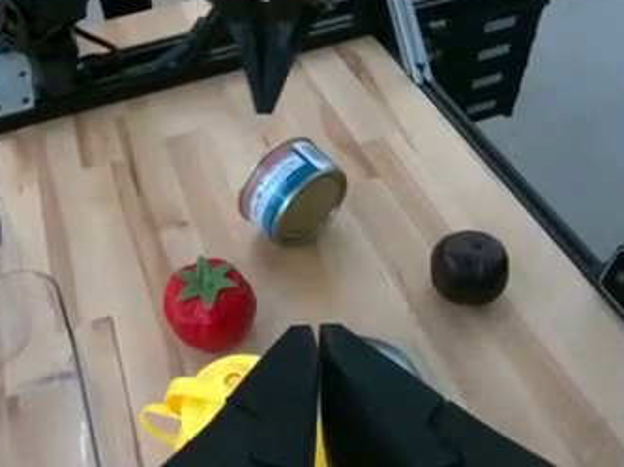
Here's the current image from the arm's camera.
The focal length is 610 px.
Which sideways nudge to the red tomato at (x=208, y=291) is the risky one with the dark round fruit at (x=471, y=271) nearby, left or right from the camera's view?
=> right
If I drag the dark round fruit at (x=471, y=271) straight away from the red tomato at (x=208, y=291), which way does it move in the image, left or right?
=> right
